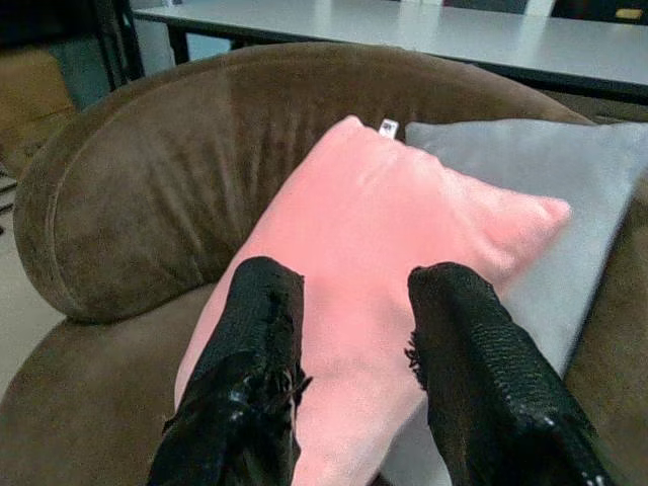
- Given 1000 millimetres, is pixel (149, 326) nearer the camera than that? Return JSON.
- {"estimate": true}
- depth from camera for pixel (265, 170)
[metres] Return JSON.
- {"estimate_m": 0.648}
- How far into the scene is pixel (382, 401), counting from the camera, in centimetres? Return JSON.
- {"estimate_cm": 27.9}
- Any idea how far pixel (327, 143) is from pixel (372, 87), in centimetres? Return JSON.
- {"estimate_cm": 24.3}
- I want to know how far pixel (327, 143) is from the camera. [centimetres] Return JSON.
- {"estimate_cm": 41.7}
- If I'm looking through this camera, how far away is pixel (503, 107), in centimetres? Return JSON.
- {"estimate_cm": 55.7}
